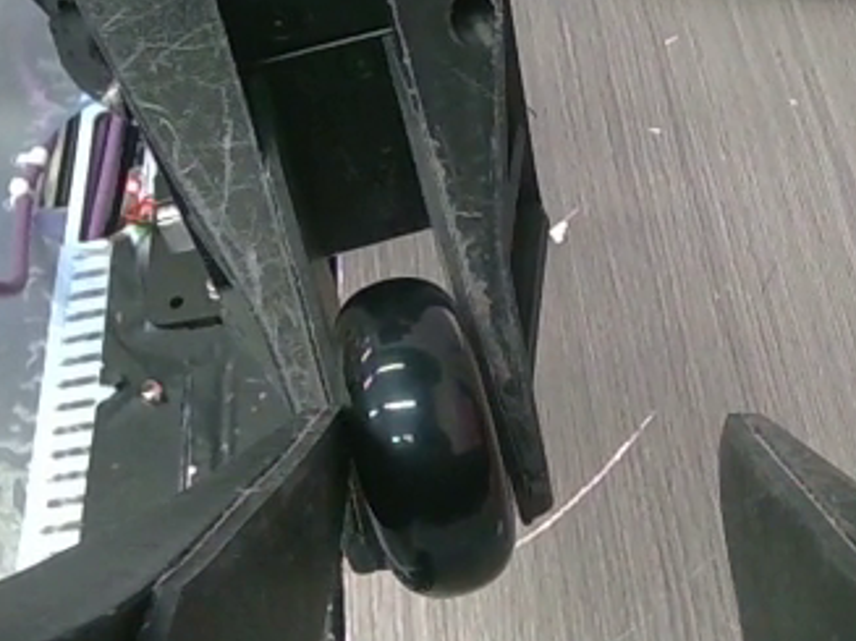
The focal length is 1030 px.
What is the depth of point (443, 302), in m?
0.157
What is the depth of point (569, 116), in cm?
48.7
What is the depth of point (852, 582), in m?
0.086
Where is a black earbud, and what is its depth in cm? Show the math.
Pixel: (422, 435)
Edges: (382, 281), (460, 593)
Size in pixels = √((460 - 382)² + (593 - 281)²) = 322 px
Actual size ≈ 4.8 cm
Depth = focal length · actual size / size in pixels = 1030 · 4.8 / 322 = 15.4 cm
